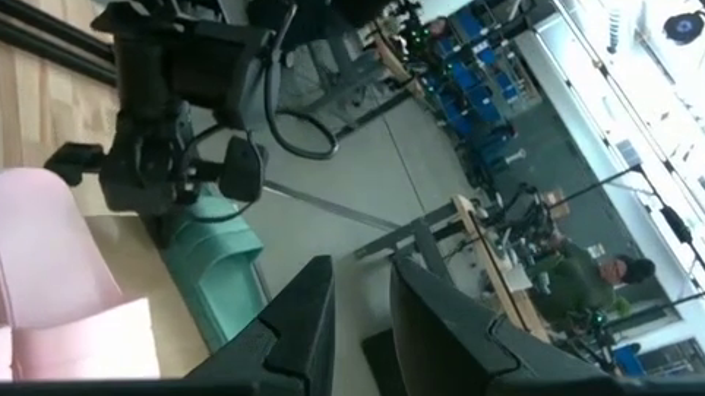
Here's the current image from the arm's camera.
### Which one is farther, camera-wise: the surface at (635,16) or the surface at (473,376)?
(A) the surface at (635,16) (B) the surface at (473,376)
A

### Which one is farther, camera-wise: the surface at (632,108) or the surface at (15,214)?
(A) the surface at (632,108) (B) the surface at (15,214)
A

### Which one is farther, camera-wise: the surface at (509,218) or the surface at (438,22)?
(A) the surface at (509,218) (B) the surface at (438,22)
B

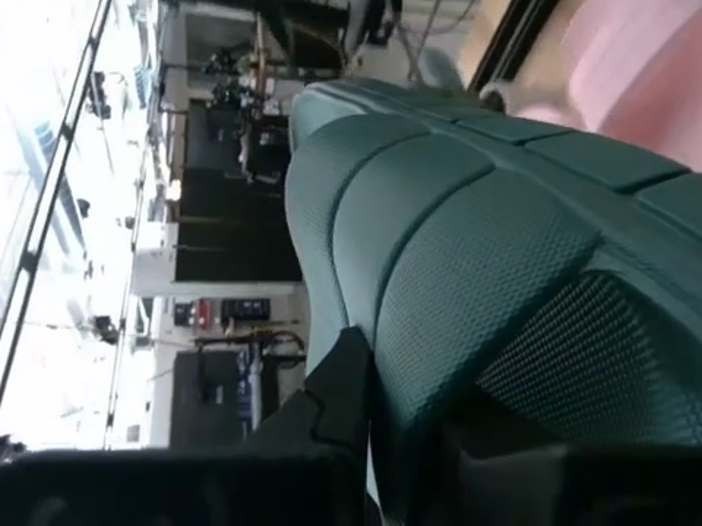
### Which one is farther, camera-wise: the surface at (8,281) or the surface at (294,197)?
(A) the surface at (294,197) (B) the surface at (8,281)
B

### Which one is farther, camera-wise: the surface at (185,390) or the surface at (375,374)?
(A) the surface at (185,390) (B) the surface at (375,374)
A

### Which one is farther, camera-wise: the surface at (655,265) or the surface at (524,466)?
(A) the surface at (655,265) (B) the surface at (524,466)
A

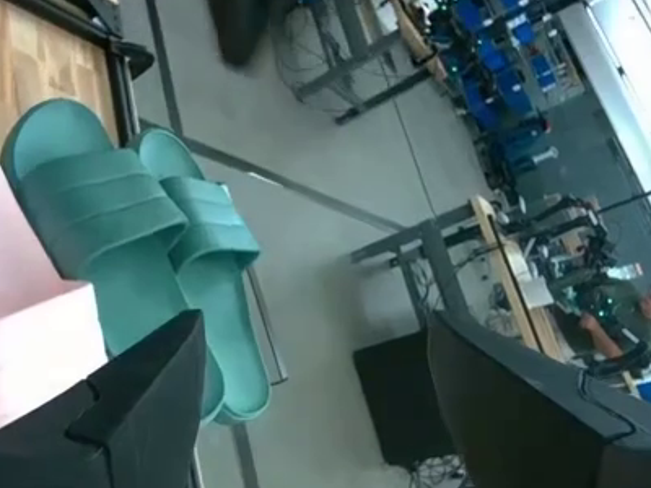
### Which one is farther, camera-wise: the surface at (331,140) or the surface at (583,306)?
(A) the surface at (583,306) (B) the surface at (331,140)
B

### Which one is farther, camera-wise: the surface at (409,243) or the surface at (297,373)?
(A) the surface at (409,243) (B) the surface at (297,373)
A

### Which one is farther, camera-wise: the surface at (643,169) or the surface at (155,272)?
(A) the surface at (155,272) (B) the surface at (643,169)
B

